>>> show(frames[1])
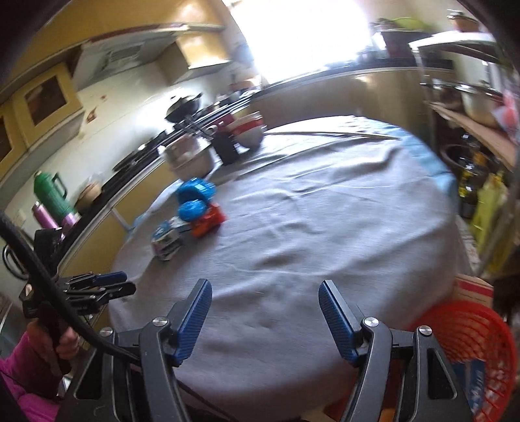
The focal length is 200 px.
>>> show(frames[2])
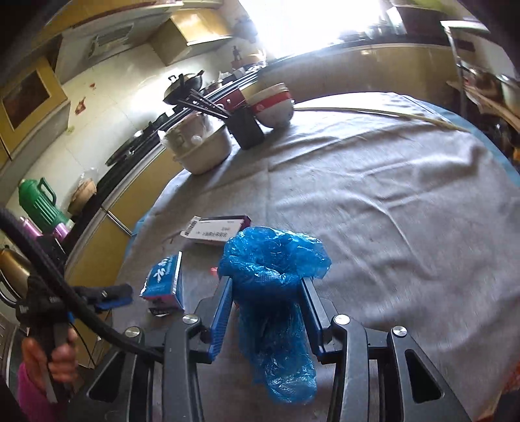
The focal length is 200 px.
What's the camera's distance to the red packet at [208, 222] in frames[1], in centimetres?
34.8 cm

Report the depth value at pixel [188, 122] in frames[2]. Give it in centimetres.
42.3 cm

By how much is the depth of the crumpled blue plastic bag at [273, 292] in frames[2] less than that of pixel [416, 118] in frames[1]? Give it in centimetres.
84.6 cm

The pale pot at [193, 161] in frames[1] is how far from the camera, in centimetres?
58.8 cm

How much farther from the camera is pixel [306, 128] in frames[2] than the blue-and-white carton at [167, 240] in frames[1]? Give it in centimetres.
7.9 cm

